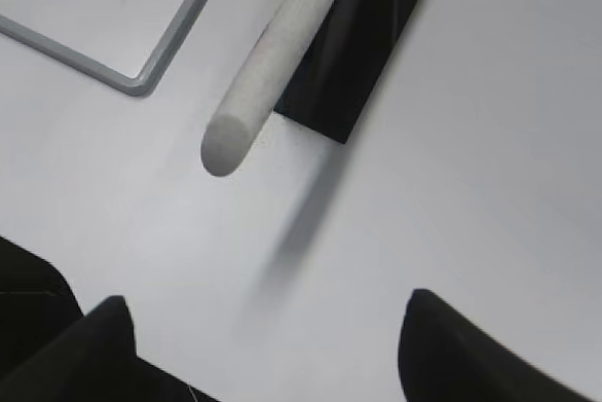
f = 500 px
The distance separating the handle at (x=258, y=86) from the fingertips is 10.2 cm.
